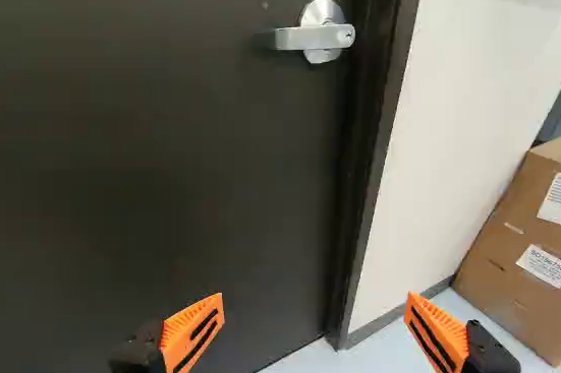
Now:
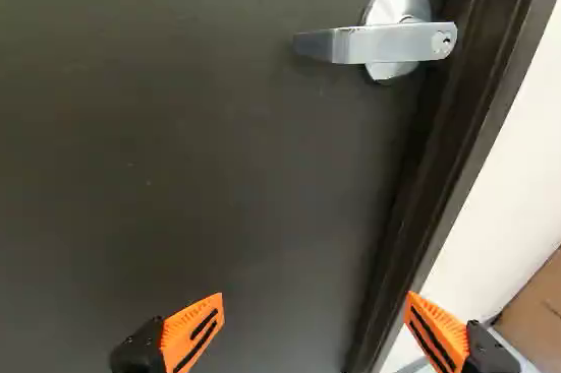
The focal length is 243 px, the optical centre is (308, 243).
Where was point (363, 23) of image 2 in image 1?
[299, 25]
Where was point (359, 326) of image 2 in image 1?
[330, 278]
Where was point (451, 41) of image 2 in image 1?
[352, 35]
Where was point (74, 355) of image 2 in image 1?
[96, 280]
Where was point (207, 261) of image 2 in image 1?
[200, 201]
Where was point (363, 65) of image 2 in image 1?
[302, 51]
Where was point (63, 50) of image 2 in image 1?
[109, 40]
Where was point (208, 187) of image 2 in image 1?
[199, 139]
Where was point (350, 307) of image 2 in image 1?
[319, 258]
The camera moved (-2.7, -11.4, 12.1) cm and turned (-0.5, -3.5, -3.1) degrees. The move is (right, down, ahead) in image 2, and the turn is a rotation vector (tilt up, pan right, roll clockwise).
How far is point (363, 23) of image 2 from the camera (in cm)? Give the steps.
In image 1: (299, 25)
Lens distortion: small
Corrected for the turn = (299, 25) rotated by (0.5, 3.5, 3.1) degrees = (326, 21)
Parallax in x = 326 - 363 = -37 px
Pixels from centre = 326 - 308 = 18 px
Depth = (focal length × move right - pixels from centre × move ahead) / parallax = (243 × (-2.7) - 18 × 12.1) / (-37) = (-656.1 - 217.8) / (-37) = -873.9 / (-37) = 23.6 cm
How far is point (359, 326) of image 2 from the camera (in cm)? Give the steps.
In image 1: (330, 278)
Lens distortion: small
Corrected for the turn = (330, 278) rotated by (0.5, 3.5, 3.1) degrees = (343, 278)
Parallax in y = 278 - 326 = -48 px
Pixels from centre = 278 - 243 = 35 px
Depth = (focal length × move down - pixels from centre × move ahead) / parallax = (243 × (-11.4) - 35 × 12.1) / (-48) = (-2770.2 - 423.5) / (-48) = -3193.7 / (-48) = 66.5 cm
